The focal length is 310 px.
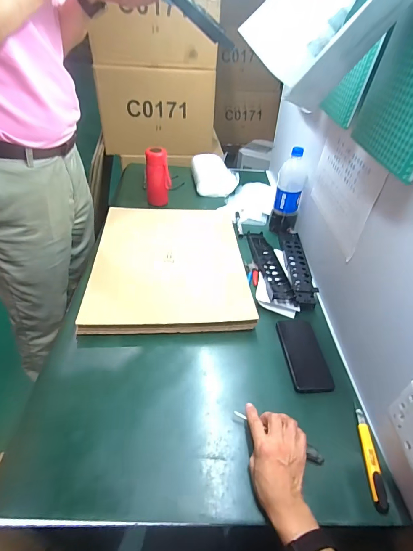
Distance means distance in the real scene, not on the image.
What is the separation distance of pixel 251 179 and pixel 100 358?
3.245 feet

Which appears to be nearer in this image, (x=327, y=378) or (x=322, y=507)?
(x=322, y=507)

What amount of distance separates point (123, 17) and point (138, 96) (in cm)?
24.9

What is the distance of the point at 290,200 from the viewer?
91.2cm

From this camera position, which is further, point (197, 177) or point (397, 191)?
point (197, 177)

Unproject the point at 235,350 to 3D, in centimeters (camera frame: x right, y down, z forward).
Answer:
(6.0, 15.6, 65.6)

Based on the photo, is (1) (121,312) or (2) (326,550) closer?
(2) (326,550)

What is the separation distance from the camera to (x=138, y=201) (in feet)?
3.63

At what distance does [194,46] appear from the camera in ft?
3.95

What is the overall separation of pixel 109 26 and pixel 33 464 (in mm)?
1351

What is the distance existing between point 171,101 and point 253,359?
3.728ft

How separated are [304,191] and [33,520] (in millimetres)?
917

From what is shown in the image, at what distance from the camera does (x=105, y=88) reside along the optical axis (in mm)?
1239

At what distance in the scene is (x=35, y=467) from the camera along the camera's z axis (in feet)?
1.50

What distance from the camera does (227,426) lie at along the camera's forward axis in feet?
1.75

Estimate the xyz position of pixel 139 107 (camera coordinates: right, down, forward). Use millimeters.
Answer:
(-276, -693, 1292)

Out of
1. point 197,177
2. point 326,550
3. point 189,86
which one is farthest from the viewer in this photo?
point 189,86

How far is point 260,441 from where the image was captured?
1.523ft

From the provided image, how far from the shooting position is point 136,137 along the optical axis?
1.36 m

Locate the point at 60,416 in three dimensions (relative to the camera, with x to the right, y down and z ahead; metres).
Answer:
(-0.234, 0.226, 0.504)

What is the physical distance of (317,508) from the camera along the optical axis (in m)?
0.47

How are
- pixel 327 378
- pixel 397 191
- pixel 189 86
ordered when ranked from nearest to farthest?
pixel 397 191 < pixel 327 378 < pixel 189 86

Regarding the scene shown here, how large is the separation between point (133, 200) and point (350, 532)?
105.1cm
